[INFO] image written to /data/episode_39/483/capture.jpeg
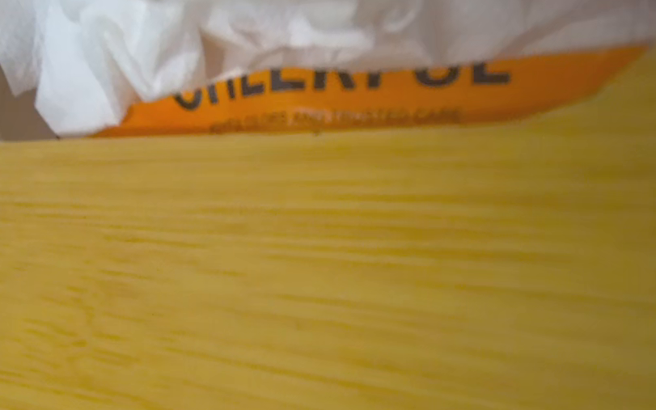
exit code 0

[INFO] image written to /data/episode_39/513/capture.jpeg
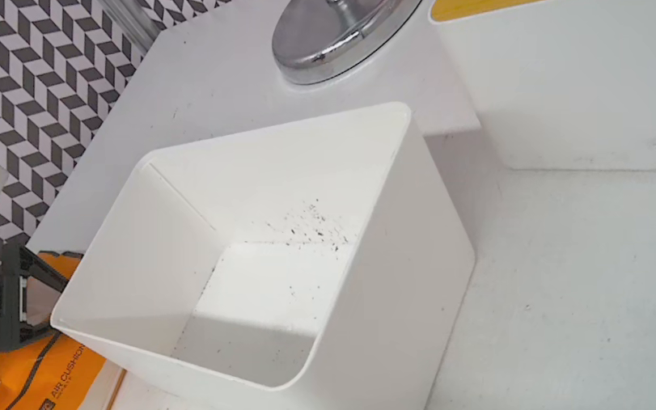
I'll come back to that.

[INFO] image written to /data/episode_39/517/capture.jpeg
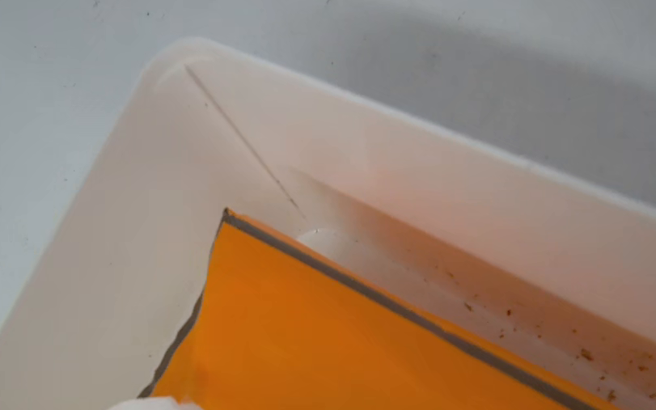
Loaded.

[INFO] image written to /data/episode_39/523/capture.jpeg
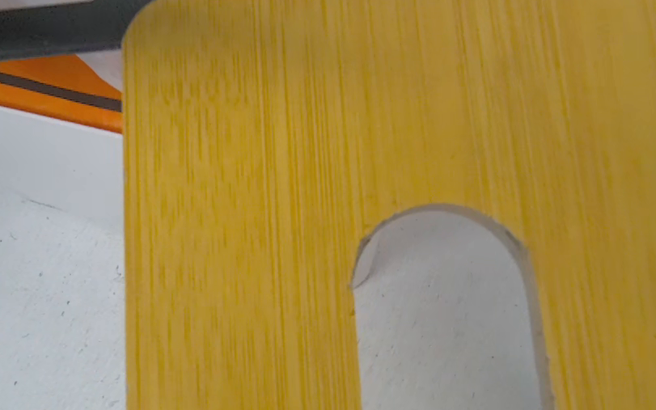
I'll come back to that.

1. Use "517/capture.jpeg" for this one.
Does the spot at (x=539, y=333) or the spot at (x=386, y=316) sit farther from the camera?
The spot at (x=539, y=333).
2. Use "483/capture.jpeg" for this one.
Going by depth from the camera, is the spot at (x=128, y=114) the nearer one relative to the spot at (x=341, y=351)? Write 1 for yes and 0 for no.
0
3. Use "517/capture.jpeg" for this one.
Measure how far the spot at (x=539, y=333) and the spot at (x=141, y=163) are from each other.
My estimate is 12.1 cm.
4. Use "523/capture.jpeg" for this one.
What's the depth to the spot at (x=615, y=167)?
11.6 cm from the camera.
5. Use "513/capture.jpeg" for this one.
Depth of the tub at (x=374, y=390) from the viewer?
22.1 cm, roughly.
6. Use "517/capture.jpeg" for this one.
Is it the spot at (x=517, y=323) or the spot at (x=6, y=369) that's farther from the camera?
I think the spot at (x=517, y=323).
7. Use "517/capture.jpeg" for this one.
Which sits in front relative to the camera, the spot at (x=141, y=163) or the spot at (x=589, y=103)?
It looks like the spot at (x=141, y=163) is nearer.
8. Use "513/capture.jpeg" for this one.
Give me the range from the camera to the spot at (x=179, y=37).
The camera is 75.2 cm from the spot at (x=179, y=37).
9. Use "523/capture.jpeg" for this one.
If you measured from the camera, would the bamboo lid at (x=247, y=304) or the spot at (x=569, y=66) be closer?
The bamboo lid at (x=247, y=304), I think.
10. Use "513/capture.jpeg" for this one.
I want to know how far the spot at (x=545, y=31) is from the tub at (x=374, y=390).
About 14.4 cm.
